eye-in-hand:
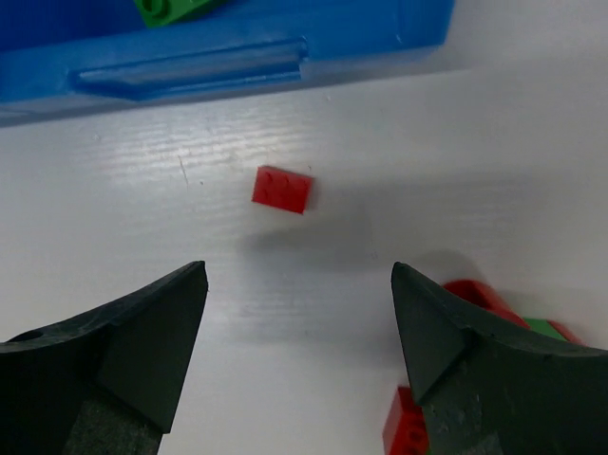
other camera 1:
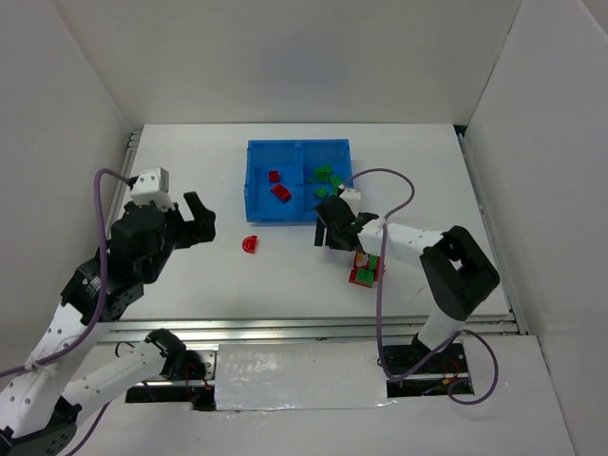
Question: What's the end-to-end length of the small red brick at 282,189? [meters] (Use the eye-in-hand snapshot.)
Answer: 0.024

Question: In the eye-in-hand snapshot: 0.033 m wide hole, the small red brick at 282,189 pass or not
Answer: yep

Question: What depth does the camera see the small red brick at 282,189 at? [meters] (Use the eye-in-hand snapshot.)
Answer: 0.165

